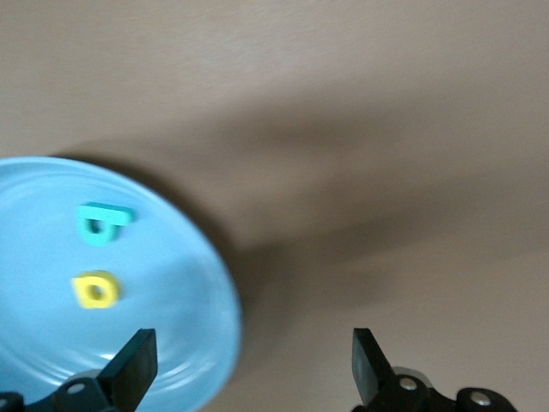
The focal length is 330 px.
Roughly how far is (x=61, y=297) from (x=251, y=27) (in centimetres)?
20.1

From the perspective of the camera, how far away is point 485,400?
92 mm

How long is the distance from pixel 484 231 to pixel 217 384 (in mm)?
193

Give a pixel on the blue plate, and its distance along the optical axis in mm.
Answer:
(50, 353), 229 mm

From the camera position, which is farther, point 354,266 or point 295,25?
point 354,266

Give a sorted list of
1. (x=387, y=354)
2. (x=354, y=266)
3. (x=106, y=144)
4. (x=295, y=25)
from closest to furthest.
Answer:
(x=295, y=25) < (x=106, y=144) < (x=354, y=266) < (x=387, y=354)

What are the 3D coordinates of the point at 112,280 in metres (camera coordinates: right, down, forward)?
(-0.102, 0.047, 0.207)

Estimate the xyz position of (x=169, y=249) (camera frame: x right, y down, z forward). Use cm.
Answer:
(-6.2, 2.6, 19.8)

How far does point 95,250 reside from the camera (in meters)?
0.203

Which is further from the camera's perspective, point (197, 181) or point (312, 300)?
point (312, 300)

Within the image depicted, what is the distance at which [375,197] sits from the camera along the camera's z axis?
19.3 centimetres

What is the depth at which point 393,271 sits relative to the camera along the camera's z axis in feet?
0.685

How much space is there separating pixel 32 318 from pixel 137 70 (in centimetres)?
17.8

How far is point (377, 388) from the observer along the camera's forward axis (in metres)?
0.111

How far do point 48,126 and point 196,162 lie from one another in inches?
3.32

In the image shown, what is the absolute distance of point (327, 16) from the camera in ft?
0.537

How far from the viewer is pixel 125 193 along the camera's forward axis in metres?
0.180

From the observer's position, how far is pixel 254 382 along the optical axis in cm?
24.3
